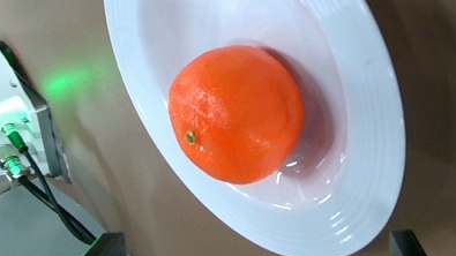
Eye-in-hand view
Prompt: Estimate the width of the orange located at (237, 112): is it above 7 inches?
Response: Nope.

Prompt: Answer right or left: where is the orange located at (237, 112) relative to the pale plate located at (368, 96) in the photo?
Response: Left.

